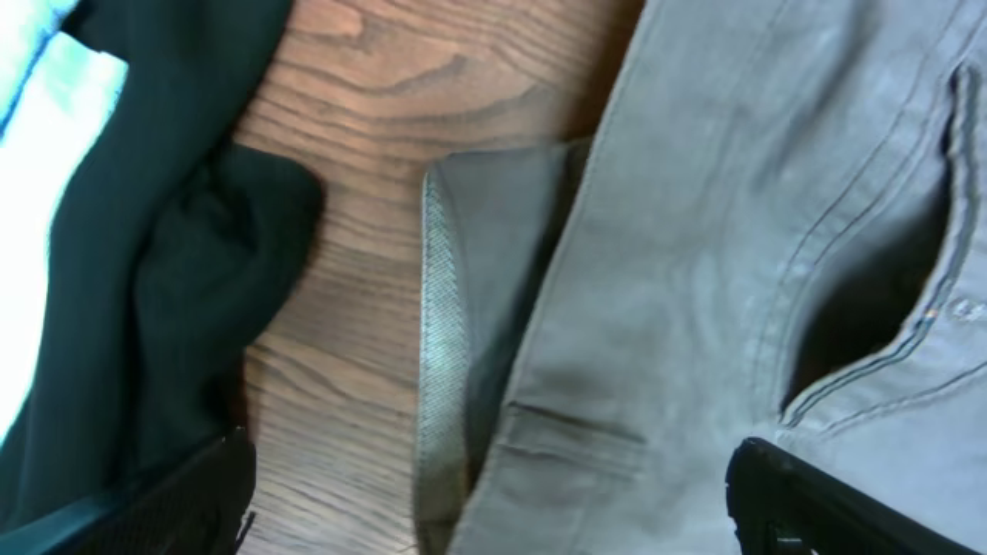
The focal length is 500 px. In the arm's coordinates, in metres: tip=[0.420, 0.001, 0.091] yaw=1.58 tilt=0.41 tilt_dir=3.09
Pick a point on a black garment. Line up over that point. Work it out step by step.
Black garment: at (182, 228)
Where the gripper would land: (485, 359)
Error right in the picture ≈ -0.095 m
Error up in the picture ≈ 0.045 m
Picture right, in the arm's axes = (cos(yaw), sin(yaw)) = (cos(1.58), sin(1.58)) = (-0.009, 1.000)
Picture up, in the arm's axes = (-sin(yaw), cos(yaw)) = (-1.000, -0.009)
Move = error right * picture right + error up * picture up = -0.095 * (-0.009, 1.000) + 0.045 * (-1.000, -0.009) = (-0.044, -0.095) m
Goal = tip + move = (0.420, 0.001) + (-0.044, -0.095) = (0.376, -0.094) m
Length of the move = sqrt((-0.044)^2 + (-0.095)^2) = 0.105 m
Lined up before the move (within 0.02 m)? 0.105 >= 0.02, so no
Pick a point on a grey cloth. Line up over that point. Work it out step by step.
Grey cloth: at (759, 306)
Where the gripper would land: (485, 359)
Error right in the picture ≈ 0.103 m
Error up in the picture ≈ 0.021 m
Picture right, in the arm's axes = (cos(yaw), sin(yaw)) = (cos(1.58), sin(1.58)) = (-0.009, 1.000)
Picture up, in the arm's axes = (-sin(yaw), cos(yaw)) = (-1.000, -0.009)
Move = error right * picture right + error up * picture up = 0.103 * (-0.009, 1.000) + 0.021 * (-1.000, -0.009) = (-0.022, 0.103) m
Goal = tip + move = (0.420, 0.001) + (-0.022, 0.103) = (0.398, 0.104) m
Length of the move = sqrt((-0.022)^2 + 0.103^2) = 0.105 m
Lined up before the move (within 0.02 m)? 0.105 >= 0.02, so no
